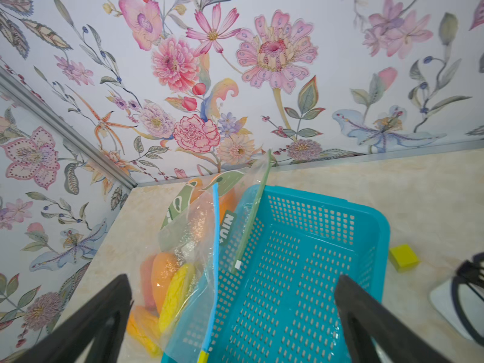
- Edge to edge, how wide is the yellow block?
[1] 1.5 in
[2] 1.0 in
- [1]
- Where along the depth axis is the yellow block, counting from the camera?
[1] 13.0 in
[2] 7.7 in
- [1]
